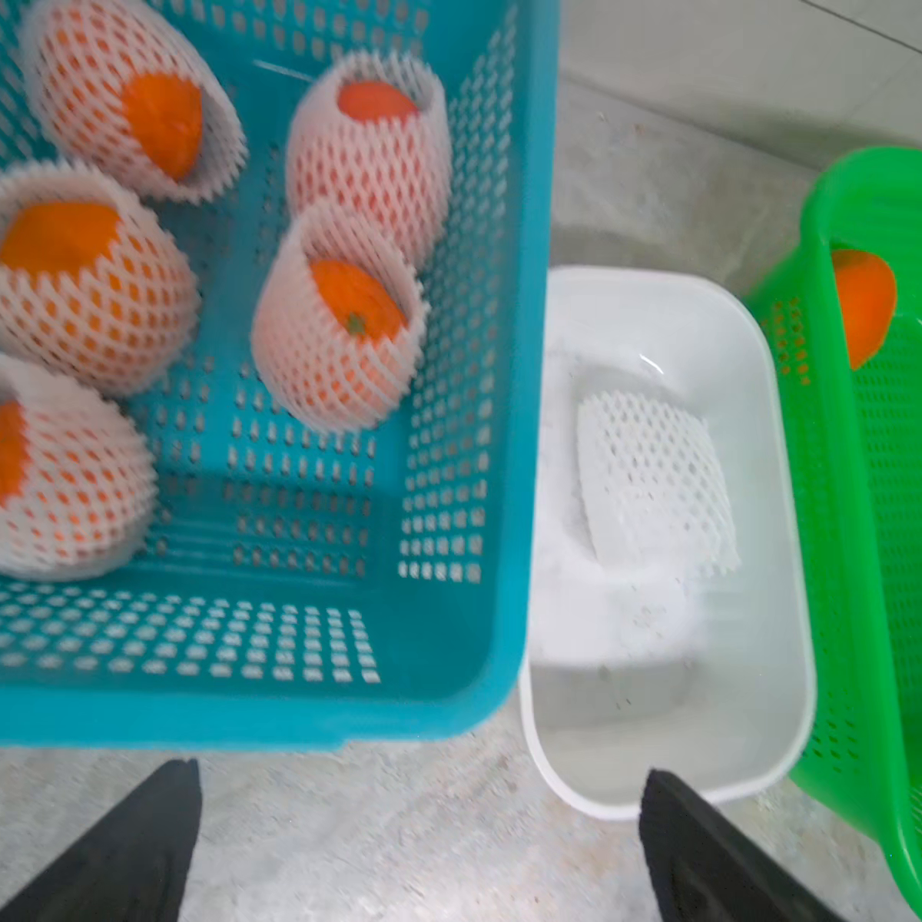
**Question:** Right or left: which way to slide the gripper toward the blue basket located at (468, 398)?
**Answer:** Right

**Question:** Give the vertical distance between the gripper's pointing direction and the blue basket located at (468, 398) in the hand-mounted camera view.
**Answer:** Up: 0.019 m

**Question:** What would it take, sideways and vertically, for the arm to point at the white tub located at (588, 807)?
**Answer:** Right: 0.071 m; down: 0.132 m

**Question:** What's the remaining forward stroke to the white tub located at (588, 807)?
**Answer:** 0.079 m

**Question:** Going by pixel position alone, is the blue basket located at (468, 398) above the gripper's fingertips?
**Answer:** Yes

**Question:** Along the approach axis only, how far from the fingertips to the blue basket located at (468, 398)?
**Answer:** 0.150 m

